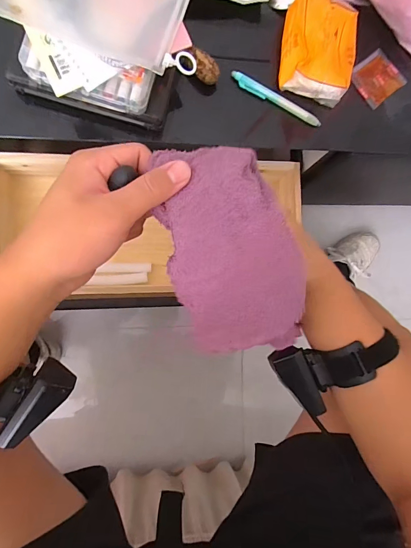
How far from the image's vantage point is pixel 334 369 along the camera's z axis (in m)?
0.317

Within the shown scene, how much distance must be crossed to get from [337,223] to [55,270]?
802 millimetres

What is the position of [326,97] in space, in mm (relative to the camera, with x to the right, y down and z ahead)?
(167, -242, 462)

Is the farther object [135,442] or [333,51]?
[135,442]

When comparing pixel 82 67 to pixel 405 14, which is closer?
pixel 82 67

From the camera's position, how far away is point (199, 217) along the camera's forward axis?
0.719ft

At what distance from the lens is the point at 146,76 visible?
1.284 feet

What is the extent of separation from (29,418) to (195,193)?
0.701ft

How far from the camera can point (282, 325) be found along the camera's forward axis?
0.835 ft

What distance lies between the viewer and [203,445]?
0.808 metres

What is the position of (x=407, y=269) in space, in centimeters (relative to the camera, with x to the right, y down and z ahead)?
(53.4, -1.2, 89.0)

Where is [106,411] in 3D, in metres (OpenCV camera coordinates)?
(-0.235, 0.326, 0.797)

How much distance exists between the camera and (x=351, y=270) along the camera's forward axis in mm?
755

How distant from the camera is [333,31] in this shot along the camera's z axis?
43.6 cm

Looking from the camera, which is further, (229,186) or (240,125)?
(240,125)

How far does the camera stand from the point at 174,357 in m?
0.857

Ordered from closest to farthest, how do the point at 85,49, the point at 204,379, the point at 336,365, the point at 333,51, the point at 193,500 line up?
1. the point at 336,365
2. the point at 85,49
3. the point at 333,51
4. the point at 193,500
5. the point at 204,379

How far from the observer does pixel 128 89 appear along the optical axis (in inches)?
15.58

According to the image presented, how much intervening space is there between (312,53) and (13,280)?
0.454m

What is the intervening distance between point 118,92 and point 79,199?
0.248 metres

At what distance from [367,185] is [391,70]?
0.382 meters

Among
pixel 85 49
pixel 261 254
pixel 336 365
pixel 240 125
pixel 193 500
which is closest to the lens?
pixel 261 254

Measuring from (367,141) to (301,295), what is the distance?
62.8 centimetres
